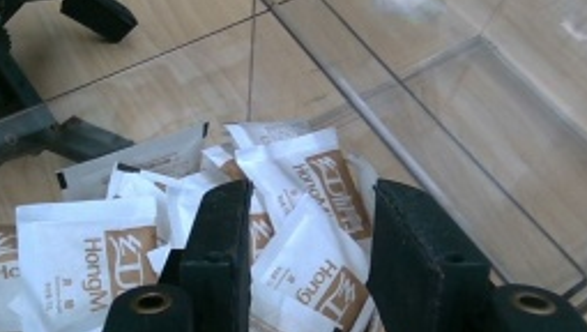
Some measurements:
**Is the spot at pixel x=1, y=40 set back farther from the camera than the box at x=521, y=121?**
no

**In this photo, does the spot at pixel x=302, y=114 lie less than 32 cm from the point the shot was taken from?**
yes

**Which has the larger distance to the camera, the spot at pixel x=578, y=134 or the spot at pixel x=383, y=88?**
the spot at pixel x=578, y=134

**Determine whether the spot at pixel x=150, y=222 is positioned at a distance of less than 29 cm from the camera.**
yes

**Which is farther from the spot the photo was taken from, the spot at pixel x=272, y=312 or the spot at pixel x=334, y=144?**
the spot at pixel x=334, y=144

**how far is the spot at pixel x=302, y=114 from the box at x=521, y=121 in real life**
about 16.3 cm

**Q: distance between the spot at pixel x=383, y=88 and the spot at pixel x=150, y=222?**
about 10.0 cm

